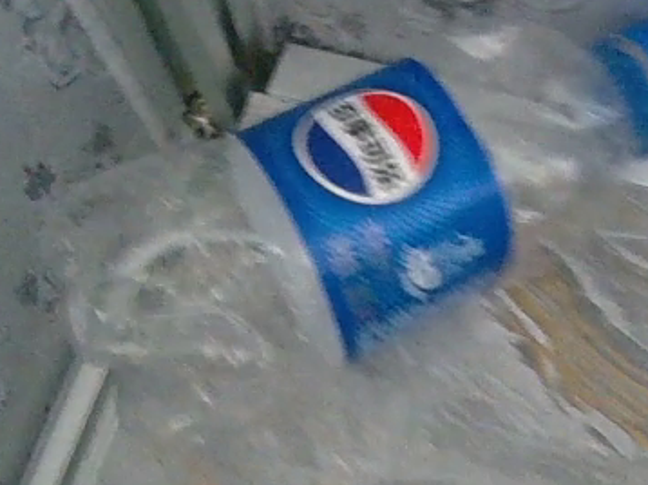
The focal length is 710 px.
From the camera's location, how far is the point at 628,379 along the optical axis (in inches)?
6.87

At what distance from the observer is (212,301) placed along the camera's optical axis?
0.434 feet

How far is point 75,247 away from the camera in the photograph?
0.454ft

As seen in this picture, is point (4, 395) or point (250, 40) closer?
point (4, 395)

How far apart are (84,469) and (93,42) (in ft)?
0.388

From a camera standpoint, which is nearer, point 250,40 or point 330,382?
point 330,382

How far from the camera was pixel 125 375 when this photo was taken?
134 mm

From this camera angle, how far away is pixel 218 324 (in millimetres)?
133

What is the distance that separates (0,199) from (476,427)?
0.135 meters

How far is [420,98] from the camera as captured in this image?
0.145 m

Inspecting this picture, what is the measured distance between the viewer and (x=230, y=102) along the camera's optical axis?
9.19 inches

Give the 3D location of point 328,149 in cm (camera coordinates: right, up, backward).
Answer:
(0.1, 1.8, -14.0)

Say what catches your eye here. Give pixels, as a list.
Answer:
- clear Pepsi bottle [375,207]

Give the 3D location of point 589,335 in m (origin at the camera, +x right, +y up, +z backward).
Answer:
(0.068, -0.024, -0.180)

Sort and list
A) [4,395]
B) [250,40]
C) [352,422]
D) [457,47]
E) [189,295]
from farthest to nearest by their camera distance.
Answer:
[250,40] → [4,395] → [352,422] → [457,47] → [189,295]

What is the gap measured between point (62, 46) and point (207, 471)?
0.119 meters

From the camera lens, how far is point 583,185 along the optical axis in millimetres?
151

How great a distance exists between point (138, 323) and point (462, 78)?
81mm
